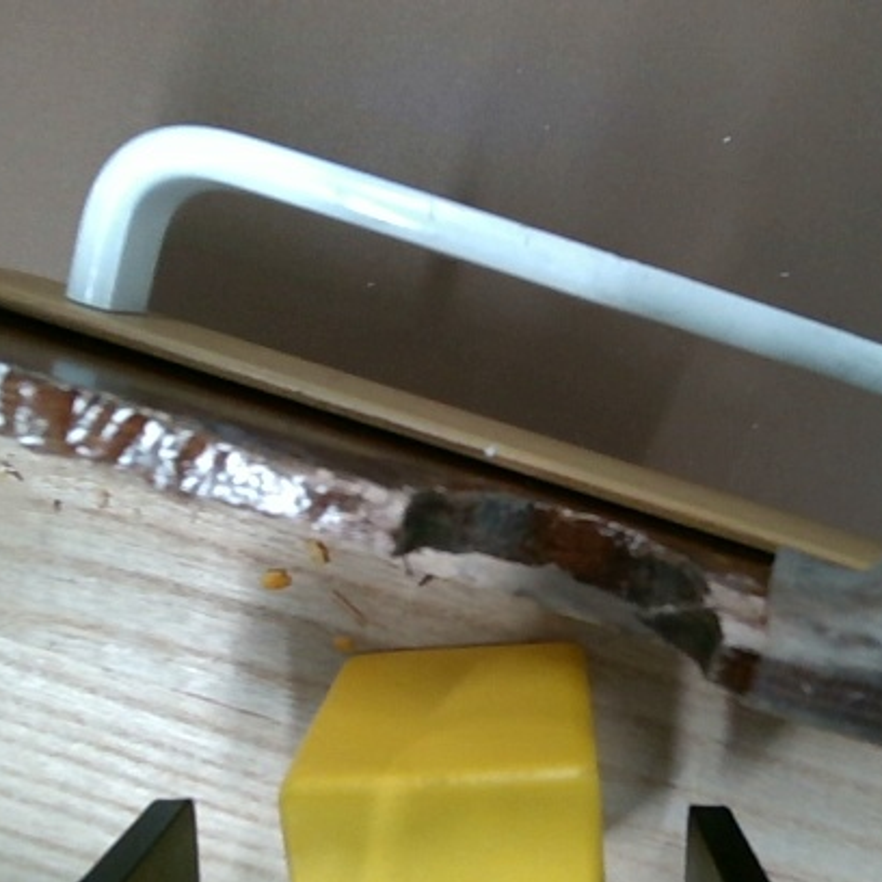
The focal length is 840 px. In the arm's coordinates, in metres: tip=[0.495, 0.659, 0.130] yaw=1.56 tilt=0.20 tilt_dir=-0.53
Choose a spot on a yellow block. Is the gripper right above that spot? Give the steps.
Yellow block: pixel (439, 805)
Spot straight below the gripper: (449, 826)
Error right in the image ≈ 0.004 m
Error up in the image ≈ 0.026 m
Image right, in the arm's axes = (cos(yaw), sin(yaw)) = (cos(1.56), sin(1.56)) = (0.011, 1.000)
Image up, in the arm's axes = (-sin(yaw), cos(yaw)) = (-1.000, 0.011)
Move = error right * image right + error up * image up = 0.004 * (0.011, 1.000) + 0.026 * (-1.000, 0.011) = (-0.026, 0.004) m
New position = tip + move = (0.495, 0.659) + (-0.026, 0.004) = (0.469, 0.663) m
Distance to move = sqrt((-0.026)^2 + 0.004^2) = 0.026 m
Lined up (within 0.02 m)? 0.026 >= 0.02, so no
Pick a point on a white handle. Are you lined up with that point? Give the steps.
White handle: pixel (169, 163)
Spot straight below the gripper: (449, 826)
Error right in the image ≈ -0.036 m
Error up in the image ≈ 0.121 m
Image right, in the arm's axes = (cos(yaw), sin(yaw)) = (cos(1.56), sin(1.56)) = (0.011, 1.000)
Image up, in the arm's axes = (-sin(yaw), cos(yaw)) = (-1.000, 0.011)
Move = error right * image right + error up * image up = -0.036 * (0.011, 1.000) + 0.121 * (-1.000, 0.011) = (-0.121, -0.035) m
New position = tip + move = (0.495, 0.659) + (-0.121, -0.035) = (0.374, 0.624) m
Distance to move = sqrt((-0.121)^2 + (-0.035)^2) = 0.126 m
Lined up (within 0.02 m)? 0.126 >= 0.02, so no
